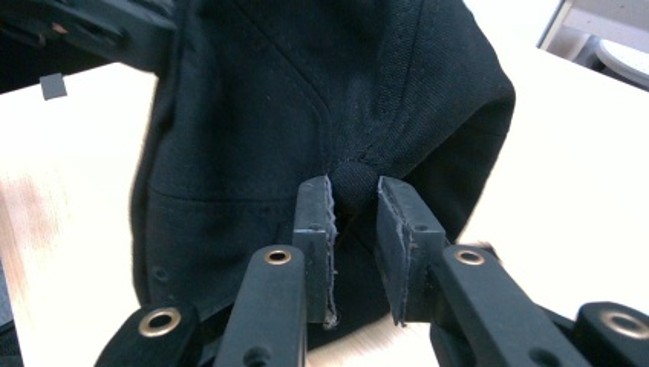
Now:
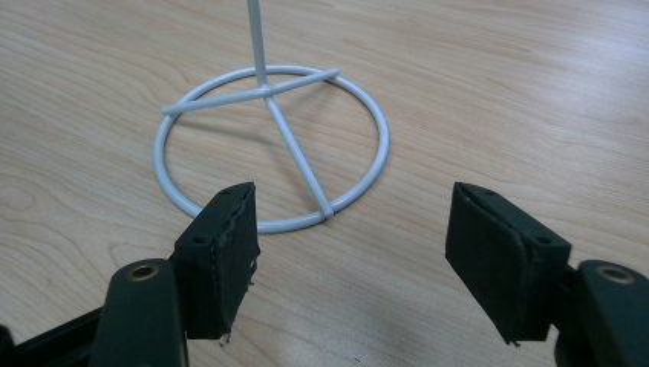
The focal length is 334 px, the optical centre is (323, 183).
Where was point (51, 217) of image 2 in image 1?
out of view
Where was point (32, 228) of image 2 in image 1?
out of view
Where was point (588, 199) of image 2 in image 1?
out of view
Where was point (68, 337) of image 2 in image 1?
on the gripper
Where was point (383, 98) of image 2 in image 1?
out of view
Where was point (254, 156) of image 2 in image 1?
out of view
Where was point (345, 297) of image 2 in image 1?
out of view
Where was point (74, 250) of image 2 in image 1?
out of view
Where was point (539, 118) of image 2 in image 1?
out of view
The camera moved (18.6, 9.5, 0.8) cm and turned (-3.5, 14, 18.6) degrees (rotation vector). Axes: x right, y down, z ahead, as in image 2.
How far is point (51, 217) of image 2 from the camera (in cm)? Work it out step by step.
Same point in image 1: out of view, so can't triangulate
Depth ~ 16.1 cm
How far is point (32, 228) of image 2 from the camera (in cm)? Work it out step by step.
Same point in image 1: out of view, so can't triangulate
Depth ~ 15.8 cm
